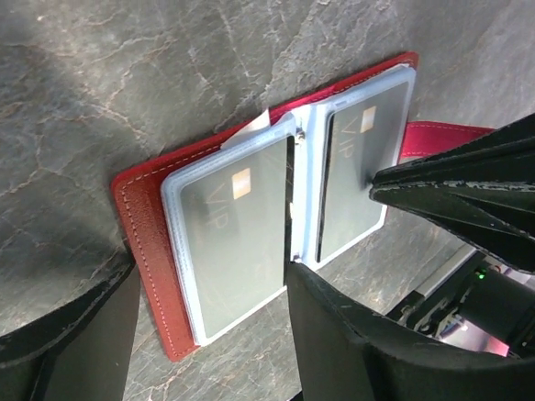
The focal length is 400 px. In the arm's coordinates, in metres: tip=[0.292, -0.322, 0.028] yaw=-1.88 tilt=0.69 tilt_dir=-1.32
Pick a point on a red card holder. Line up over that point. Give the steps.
Red card holder: pixel (138, 183)
Spot straight below the gripper: (200, 259)
Gap right in the picture ≈ -0.020 m
Gap up in the picture ≈ 0.036 m
Picture right, in the arm's axes = (cos(yaw), sin(yaw)) = (cos(-1.88), sin(-1.88)) = (-0.304, -0.953)
Picture up, in the arm's axes = (-sin(yaw), cos(yaw)) = (0.953, -0.304)
Move = gap right × picture right + gap up × picture up = -0.020 × (-0.304, -0.953) + 0.036 × (0.953, -0.304) = (0.040, 0.008) m
New position = tip + move = (0.292, -0.322) + (0.040, 0.008) = (0.332, -0.314) m
Length of the move = √(0.040² + 0.008²) = 0.041 m
Lined up before the move (within 0.02 m)? 0.041 ≥ 0.02, so no
